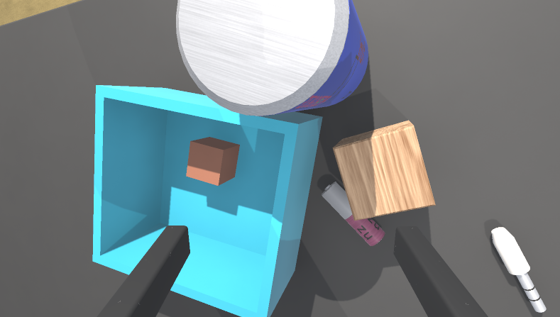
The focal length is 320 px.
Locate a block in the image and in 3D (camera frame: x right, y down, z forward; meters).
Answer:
(383, 171), at (0.058, 0.008, 0.181)

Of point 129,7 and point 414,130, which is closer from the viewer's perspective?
point 414,130

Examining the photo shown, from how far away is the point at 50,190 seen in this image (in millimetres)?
332

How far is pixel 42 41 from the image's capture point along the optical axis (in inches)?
11.83

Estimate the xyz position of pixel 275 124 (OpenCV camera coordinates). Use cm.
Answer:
(-0.2, -1.8, 17.3)

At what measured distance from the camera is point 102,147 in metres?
0.213

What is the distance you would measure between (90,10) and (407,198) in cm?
29.4

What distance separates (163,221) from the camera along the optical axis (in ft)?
0.952

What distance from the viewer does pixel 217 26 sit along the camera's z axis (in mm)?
116

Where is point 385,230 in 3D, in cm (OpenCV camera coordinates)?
(7.6, 5.2, 23.2)

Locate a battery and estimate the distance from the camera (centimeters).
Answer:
(343, 208), 22.4 centimeters

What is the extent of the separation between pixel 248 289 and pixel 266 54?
0.543 feet

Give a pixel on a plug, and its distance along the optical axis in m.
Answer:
[517, 264], 0.198 m

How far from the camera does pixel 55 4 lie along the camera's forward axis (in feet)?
3.751

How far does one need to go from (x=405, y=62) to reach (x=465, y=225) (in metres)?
0.115

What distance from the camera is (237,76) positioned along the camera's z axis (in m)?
0.117

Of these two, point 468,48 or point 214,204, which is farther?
point 214,204

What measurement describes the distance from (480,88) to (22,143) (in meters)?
0.410

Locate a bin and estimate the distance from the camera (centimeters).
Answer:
[211,213], 27.3 centimeters

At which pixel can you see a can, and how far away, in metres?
(272,47), 0.111 metres

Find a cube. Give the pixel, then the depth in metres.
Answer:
(212,160), 0.232 metres

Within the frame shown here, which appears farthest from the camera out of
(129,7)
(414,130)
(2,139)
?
(2,139)

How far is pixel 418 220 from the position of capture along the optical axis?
0.735 feet
